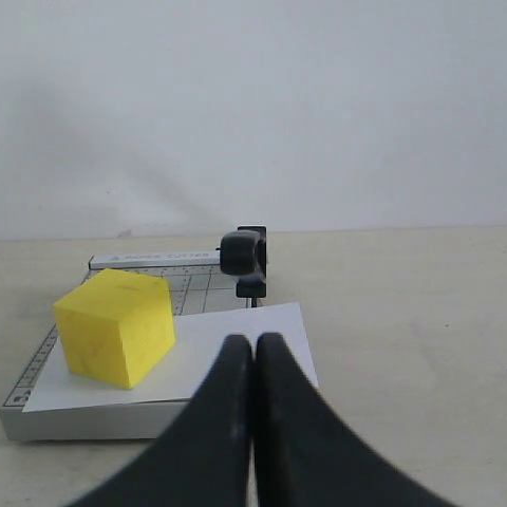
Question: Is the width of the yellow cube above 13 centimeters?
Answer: no

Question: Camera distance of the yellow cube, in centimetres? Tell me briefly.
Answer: About 36.2 centimeters.

